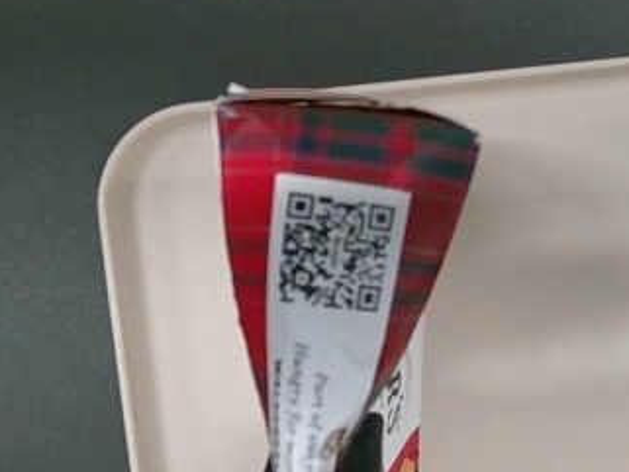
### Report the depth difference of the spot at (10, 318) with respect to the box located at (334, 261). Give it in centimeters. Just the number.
16.8

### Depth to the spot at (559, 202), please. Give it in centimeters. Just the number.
27.9

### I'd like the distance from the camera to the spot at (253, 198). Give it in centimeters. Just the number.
10.8

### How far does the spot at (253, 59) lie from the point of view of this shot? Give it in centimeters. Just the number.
27.6

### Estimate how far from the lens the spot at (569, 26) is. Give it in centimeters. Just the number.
27.9

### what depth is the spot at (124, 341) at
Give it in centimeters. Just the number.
27.2

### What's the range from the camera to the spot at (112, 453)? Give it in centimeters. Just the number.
27.8

